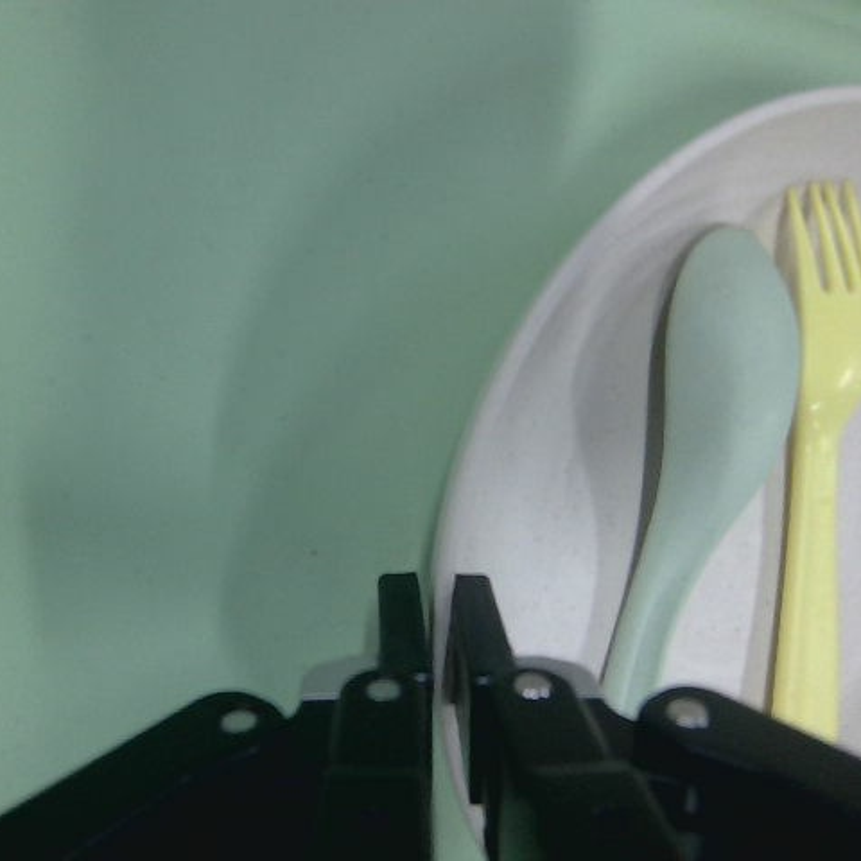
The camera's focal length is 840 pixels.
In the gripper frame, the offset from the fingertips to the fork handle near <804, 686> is 3.8 in to the right, 1.5 in down and 2.0 in forward.
